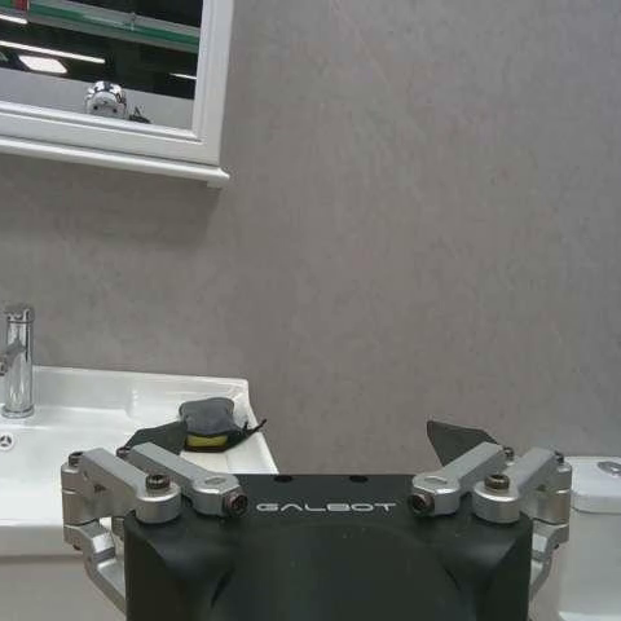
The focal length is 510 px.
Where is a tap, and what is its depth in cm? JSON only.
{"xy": [21, 362], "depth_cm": 83.6}
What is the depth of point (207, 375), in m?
0.992
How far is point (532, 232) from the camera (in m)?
1.093
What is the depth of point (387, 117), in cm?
99.1
